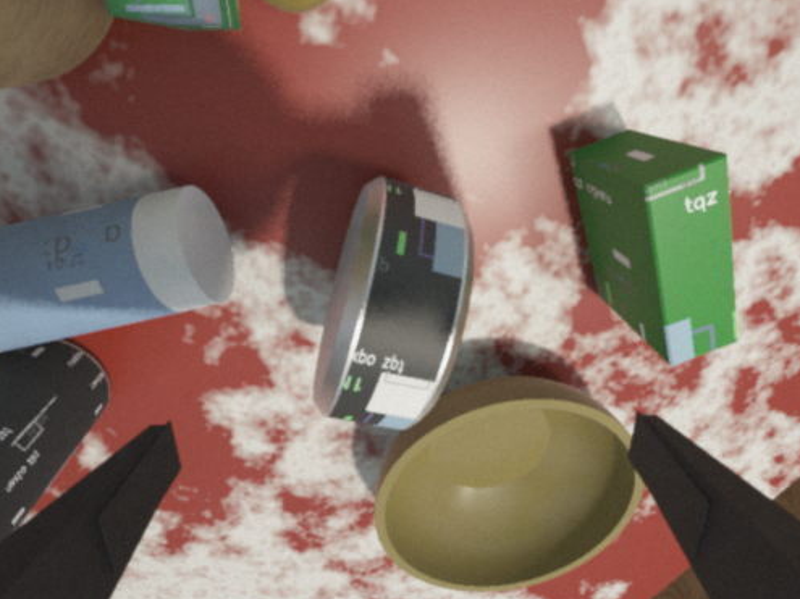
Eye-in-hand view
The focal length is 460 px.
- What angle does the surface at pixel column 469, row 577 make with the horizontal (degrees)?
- 85°
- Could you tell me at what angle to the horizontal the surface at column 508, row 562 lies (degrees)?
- 79°
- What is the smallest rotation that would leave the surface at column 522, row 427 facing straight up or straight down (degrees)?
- 0°
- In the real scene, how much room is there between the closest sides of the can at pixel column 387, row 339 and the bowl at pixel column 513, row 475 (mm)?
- 24 mm
